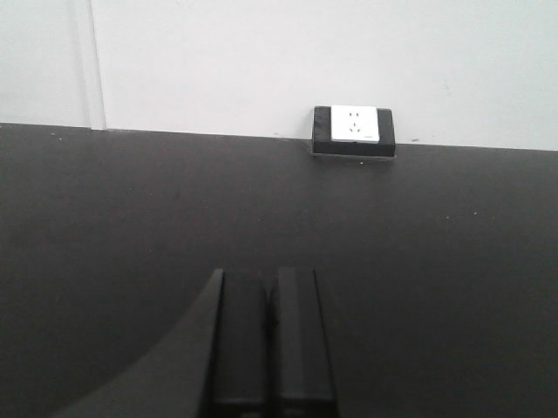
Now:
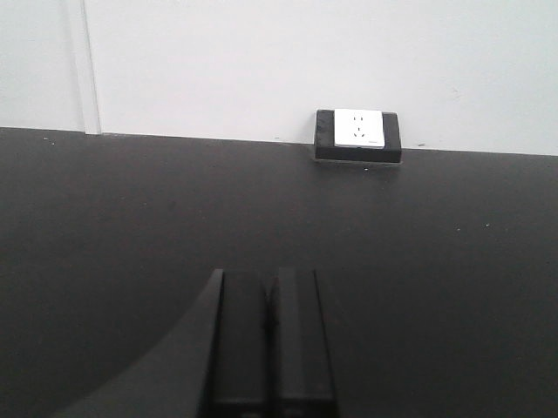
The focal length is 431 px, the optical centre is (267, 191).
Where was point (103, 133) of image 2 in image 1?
[108, 129]
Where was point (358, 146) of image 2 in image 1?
[354, 141]
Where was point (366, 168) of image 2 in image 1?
[361, 162]
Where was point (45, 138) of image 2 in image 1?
[53, 134]
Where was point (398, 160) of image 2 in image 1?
[392, 154]
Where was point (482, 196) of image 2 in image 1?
[472, 188]
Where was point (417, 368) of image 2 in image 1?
[403, 340]
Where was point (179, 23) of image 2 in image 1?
[181, 23]
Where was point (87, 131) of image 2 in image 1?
[93, 127]
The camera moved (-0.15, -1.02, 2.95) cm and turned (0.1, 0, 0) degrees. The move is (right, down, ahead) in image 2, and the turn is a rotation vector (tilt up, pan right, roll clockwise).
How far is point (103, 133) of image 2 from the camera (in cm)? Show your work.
Match in image 1: (108, 129)
Lens distortion: small
Without the rotation = (108, 129) rotated by (-0.1, 0, 0) degrees = (108, 130)
Disparity in x = 108 - 103 = 5 px, too small to triangulate
Estimated depth ≈ 84.8 cm
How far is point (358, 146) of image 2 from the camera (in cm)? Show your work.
Match in image 1: (354, 141)
Lens distortion: small
Without the rotation = (354, 141) rotated by (-0.1, 0, 0) degrees = (354, 142)
Disparity in x = 354 - 358 = -4 px, too small to triangulate
Estimated depth ≈ 73.9 cm
